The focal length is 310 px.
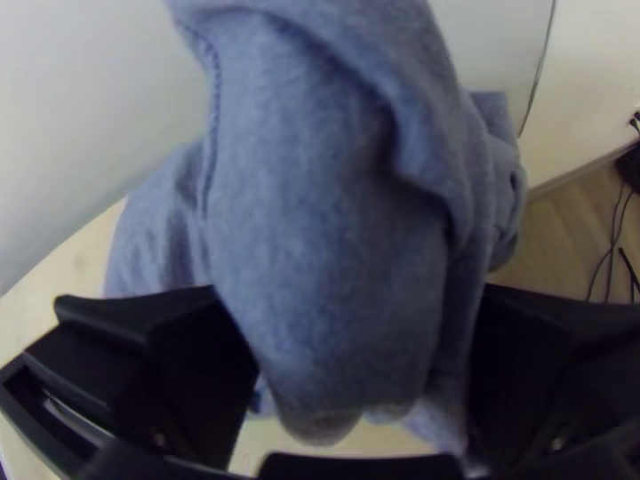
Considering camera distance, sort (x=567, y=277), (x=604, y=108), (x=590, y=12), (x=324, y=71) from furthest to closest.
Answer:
(x=567, y=277) → (x=604, y=108) → (x=590, y=12) → (x=324, y=71)

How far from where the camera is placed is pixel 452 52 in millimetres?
301

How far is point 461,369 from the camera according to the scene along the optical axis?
69mm

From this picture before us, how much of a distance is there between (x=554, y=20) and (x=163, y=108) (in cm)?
52.6

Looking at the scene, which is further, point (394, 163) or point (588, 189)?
point (588, 189)

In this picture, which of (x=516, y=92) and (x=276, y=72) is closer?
(x=276, y=72)

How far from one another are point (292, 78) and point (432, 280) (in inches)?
1.97

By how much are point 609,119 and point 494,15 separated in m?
0.609

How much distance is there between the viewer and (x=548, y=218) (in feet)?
2.639

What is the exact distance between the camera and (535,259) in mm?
785

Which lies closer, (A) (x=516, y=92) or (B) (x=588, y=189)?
(A) (x=516, y=92)

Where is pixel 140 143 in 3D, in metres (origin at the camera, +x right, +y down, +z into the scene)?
(-0.234, -0.113, 0.327)

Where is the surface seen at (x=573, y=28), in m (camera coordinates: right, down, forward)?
(0.366, -0.306, 0.246)

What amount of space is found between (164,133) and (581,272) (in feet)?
3.732

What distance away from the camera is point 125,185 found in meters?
0.381

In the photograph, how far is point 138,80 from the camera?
0.250 meters

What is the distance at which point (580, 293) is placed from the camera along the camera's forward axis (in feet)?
2.314

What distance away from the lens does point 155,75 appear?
25.2 cm

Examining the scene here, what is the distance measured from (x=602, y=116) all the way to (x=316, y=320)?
87.5 centimetres

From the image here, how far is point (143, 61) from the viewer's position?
0.233 meters

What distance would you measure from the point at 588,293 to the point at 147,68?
1.193 metres

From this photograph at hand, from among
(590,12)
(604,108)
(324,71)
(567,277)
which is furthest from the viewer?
(567,277)

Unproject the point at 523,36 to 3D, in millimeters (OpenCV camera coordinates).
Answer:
(268, -272, 274)
